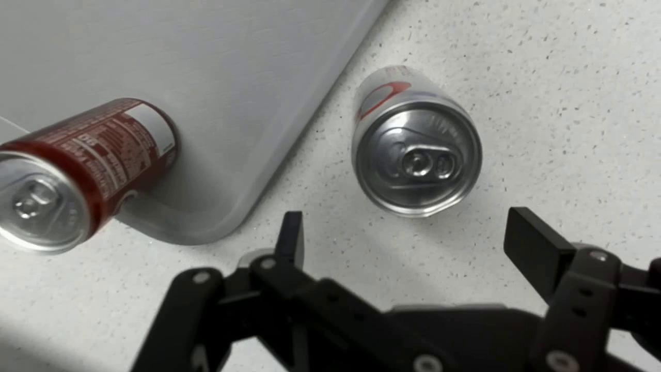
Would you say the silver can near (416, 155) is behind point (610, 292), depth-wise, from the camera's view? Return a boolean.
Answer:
true
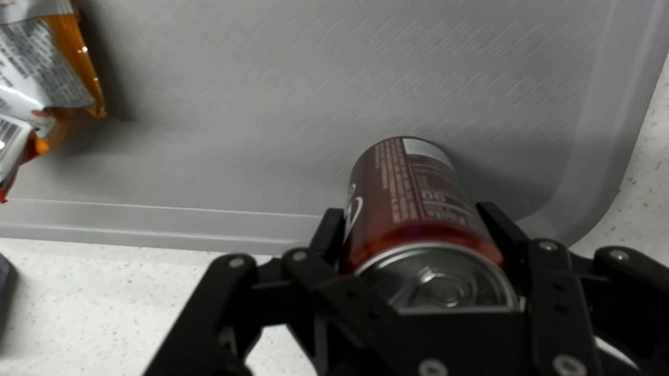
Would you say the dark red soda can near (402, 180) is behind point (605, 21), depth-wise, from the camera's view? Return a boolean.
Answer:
false
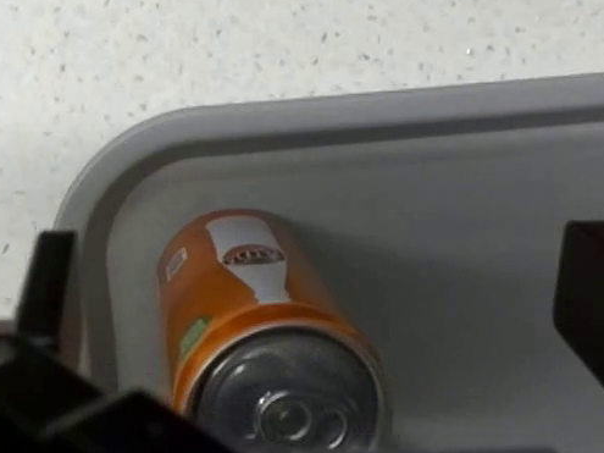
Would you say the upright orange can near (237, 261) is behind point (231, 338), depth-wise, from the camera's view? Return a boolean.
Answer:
true
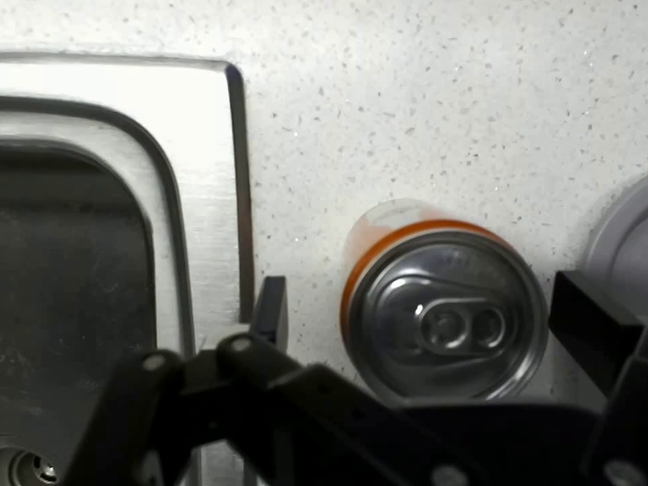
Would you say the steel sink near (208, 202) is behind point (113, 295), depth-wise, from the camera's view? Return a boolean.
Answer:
false
